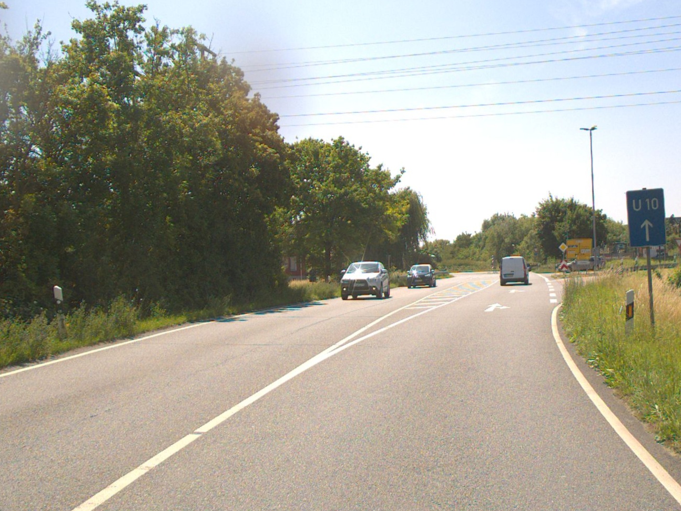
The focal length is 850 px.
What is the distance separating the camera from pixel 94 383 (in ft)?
34.7

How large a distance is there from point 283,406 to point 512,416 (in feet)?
7.77

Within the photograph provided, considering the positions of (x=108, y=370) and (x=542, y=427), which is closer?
(x=542, y=427)

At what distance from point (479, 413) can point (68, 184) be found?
1440 cm

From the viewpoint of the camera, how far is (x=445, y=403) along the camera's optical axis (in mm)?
8913

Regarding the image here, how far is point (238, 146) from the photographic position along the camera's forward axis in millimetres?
29311

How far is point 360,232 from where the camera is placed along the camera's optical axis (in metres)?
66.9

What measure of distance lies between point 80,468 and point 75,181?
15673 millimetres

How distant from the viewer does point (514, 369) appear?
11.7 m

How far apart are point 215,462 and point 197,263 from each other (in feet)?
72.4

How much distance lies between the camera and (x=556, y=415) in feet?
27.1

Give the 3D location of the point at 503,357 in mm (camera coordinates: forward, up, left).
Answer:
(13028, -1503, -2530)

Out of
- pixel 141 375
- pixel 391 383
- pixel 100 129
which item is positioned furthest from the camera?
pixel 100 129

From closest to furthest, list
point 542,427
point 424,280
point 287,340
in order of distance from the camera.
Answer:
point 542,427, point 287,340, point 424,280

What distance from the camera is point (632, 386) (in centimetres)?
932

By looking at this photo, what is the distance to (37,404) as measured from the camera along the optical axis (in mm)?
9173

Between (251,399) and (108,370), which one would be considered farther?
(108,370)

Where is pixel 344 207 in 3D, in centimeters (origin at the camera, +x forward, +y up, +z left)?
(6765, 363, -31)

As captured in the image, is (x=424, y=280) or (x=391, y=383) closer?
(x=391, y=383)

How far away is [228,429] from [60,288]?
433 inches

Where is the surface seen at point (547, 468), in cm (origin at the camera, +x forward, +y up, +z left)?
(623, -151, -154)

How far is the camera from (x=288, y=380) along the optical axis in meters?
10.8

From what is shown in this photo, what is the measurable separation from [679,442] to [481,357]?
20.8 ft
